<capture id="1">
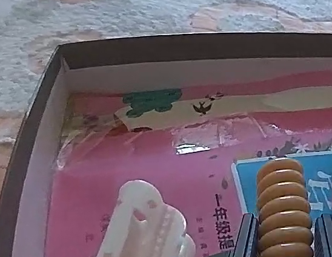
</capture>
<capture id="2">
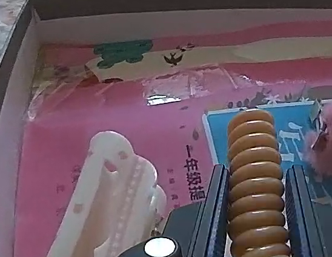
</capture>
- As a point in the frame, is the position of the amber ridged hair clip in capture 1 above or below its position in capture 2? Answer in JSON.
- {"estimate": "below"}
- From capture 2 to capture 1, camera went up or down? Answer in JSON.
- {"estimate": "up"}
